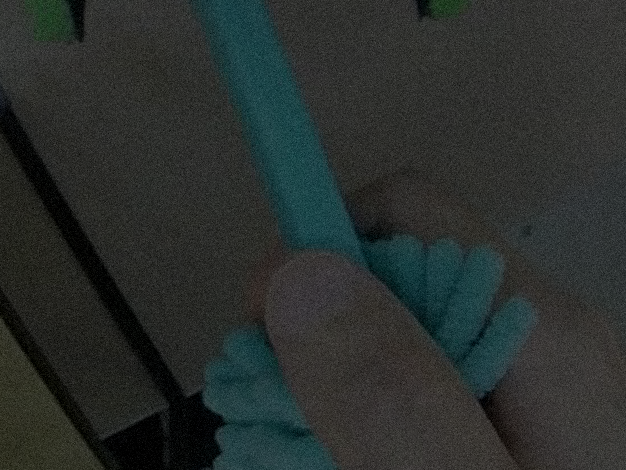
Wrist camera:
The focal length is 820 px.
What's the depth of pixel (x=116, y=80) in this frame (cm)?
41
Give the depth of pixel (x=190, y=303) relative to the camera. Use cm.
45
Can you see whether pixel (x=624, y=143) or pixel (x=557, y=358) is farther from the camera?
pixel (x=624, y=143)
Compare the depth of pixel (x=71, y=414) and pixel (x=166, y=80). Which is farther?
pixel (x=166, y=80)
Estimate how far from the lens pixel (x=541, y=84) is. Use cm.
44
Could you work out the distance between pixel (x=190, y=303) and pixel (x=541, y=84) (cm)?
23
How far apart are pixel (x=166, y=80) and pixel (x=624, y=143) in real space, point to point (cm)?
27
